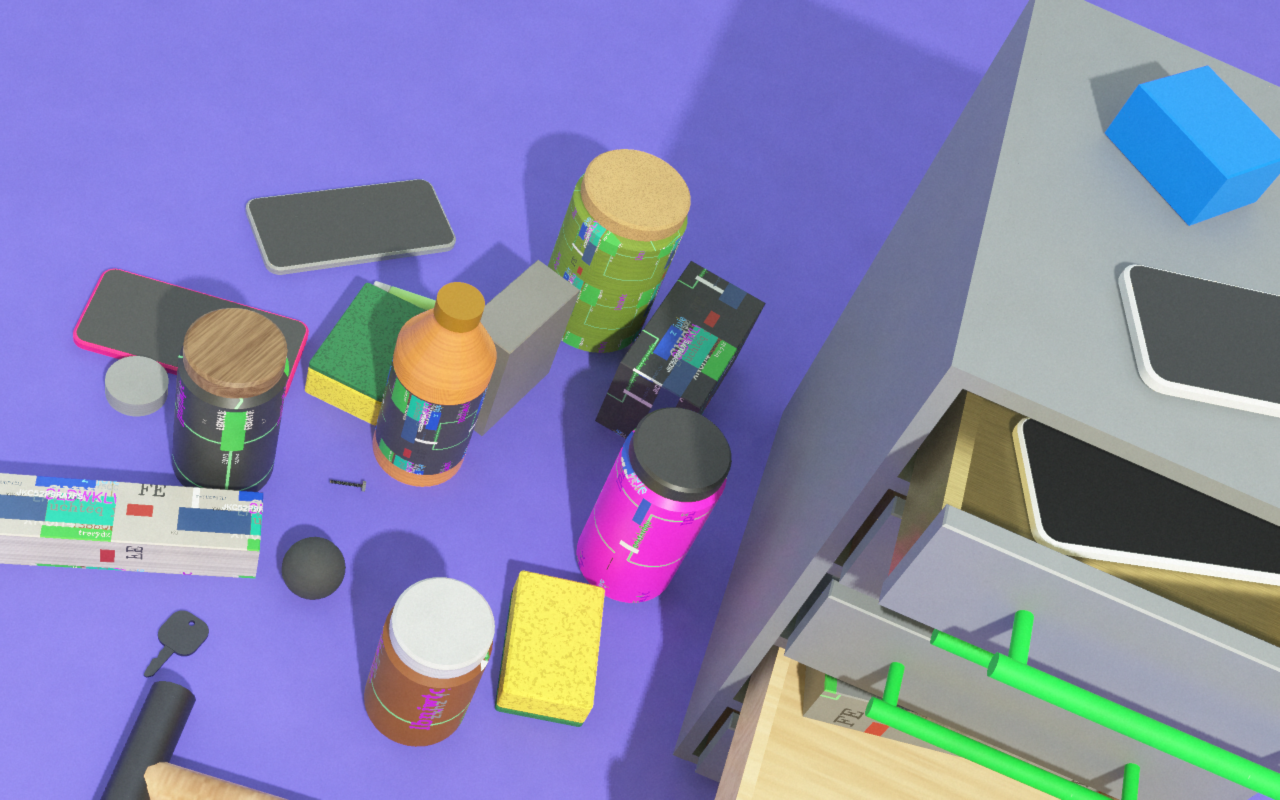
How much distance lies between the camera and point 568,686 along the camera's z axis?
956mm

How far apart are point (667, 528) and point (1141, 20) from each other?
3.260 ft

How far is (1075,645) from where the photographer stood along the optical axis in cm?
65.4

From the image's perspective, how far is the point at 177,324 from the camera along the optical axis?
1.06 meters

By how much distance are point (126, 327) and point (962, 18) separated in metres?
0.91

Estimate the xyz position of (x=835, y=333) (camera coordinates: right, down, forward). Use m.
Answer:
(0.137, -0.047, 1.073)

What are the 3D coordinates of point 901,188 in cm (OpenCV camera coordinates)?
(23.5, -19.0, 137.3)

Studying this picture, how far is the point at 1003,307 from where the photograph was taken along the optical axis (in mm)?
691

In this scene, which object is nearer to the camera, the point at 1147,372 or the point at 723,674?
the point at 1147,372

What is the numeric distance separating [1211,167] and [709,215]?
58.6 cm

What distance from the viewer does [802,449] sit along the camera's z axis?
99.1 centimetres

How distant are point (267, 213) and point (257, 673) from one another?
1.222 ft

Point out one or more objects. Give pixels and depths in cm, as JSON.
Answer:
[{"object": "key", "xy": [178, 638], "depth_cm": 93.3}, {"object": "box", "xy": [524, 337], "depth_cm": 102.3}]

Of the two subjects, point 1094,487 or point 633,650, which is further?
point 633,650

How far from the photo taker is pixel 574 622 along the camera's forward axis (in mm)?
984

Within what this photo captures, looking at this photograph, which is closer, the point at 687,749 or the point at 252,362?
the point at 252,362

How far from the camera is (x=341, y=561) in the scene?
0.96m

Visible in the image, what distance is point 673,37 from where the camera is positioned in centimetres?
141.0
